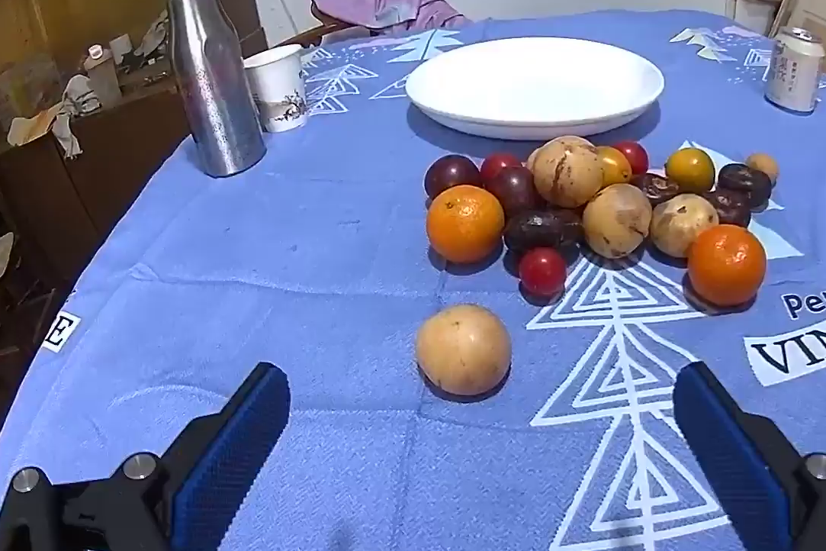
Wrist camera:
camera depth of the white plate: 19.5 in
the tan round fruit at (464, 349) distance to camera: 8.2 in
the tan round fruit at (464, 349) measured width: 1.8 in
depth to the paper cup at (273, 73): 17.3 in
